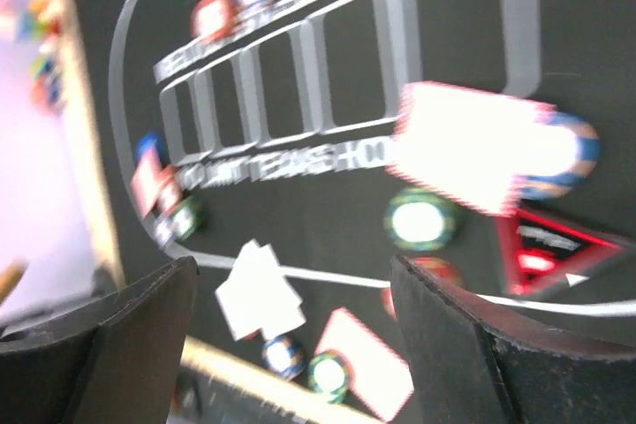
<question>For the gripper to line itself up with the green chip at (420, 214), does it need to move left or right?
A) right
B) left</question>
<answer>A</answer>
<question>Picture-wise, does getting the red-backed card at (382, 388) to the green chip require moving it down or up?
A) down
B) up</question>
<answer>B</answer>
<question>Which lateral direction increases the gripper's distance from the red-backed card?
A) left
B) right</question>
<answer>A</answer>
